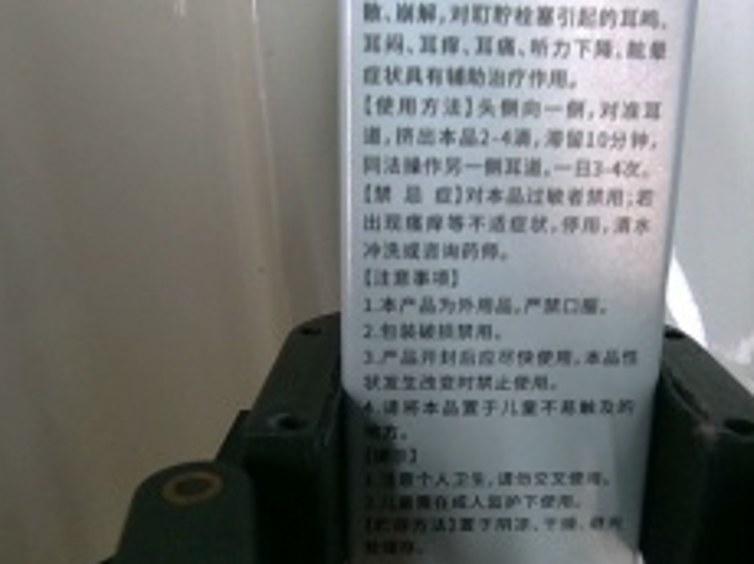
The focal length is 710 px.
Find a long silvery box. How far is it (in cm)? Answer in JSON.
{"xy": [516, 27], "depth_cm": 7.4}
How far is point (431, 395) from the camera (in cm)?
8.2
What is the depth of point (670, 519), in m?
0.080
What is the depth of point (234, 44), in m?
0.158
